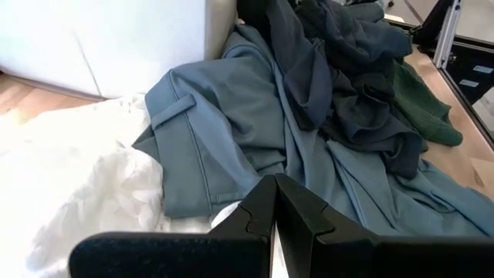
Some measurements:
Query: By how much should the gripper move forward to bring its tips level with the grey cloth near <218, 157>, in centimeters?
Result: Something like 12.4 cm.
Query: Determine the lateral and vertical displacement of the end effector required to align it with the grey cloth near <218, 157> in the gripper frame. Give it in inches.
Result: In the gripper's own frame, pointing the fingers straight at the grey cloth near <218, 157> calls for a shift of 1.5 in left and 1.6 in down.
